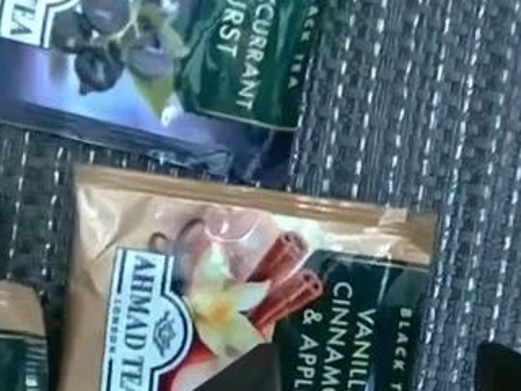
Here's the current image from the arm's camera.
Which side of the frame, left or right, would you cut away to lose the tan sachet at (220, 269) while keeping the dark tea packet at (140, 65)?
right
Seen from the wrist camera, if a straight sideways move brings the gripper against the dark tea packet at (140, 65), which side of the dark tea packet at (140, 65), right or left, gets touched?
right
